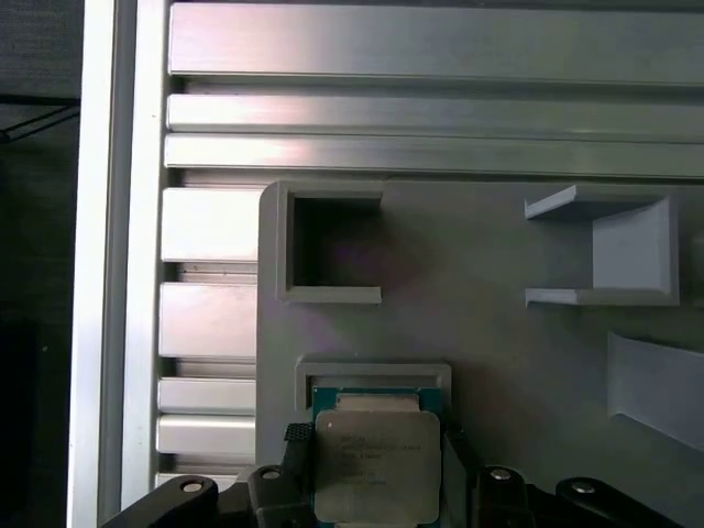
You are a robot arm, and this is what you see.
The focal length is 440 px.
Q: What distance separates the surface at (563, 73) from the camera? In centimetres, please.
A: Close to 18.3 centimetres.
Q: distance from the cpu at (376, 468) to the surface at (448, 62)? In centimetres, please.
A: Straight line: 16.2 centimetres.
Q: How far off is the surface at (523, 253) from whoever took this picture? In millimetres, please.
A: 175 millimetres from the camera.
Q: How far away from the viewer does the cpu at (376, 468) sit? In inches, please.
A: It's roughly 5.8 inches from the lens.
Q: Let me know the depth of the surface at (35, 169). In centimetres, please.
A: 103.6 centimetres.
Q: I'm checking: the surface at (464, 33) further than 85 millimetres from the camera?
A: Yes
